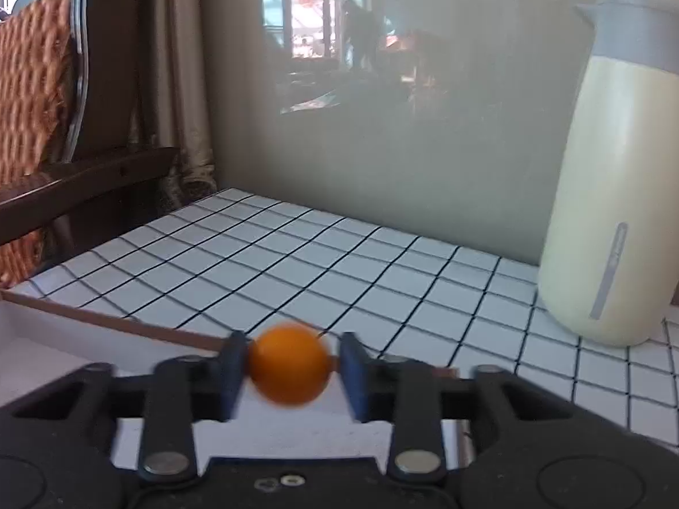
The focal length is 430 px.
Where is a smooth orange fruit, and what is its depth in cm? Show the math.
Position in the image: (289, 361)
Edge pixels: (267, 331), (312, 399)
Size in pixels = sqrt((312 - 267)**2 + (399 - 331)**2) = 82 px
True size ~ 2.6 cm
Distance from the camera = focal length * true size / size in pixels = 430 * 2.6 / 82 = 13.6 cm
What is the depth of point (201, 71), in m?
0.588
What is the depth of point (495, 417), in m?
0.068
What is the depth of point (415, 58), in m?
0.433
